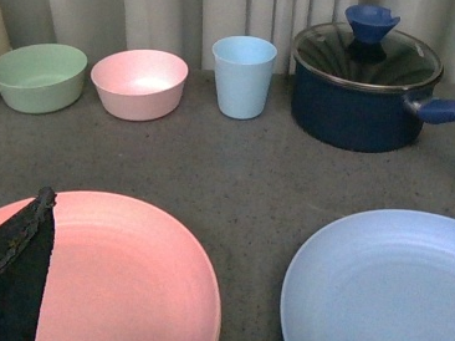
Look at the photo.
Q1. Which way is the pink plate at (127, 295) from the fingertips, left or right, and how far?
A1. Should be 7.3 cm left.

Q2. Forward gap along the approach axis between gripper tips and the pink plate at (127, 295)?
A2. Still 17.1 cm.

Q3. how much do we shift the wrist sideways to center the fingers on the light blue plate at (387, 306)
A3. Probably 12.3 cm right.

Q4. In the picture from the camera on the wrist, what's the up/down difference between the light blue plate at (387, 306) and the gripper's direction line?
A4. Shift 25.2 cm down to line up.

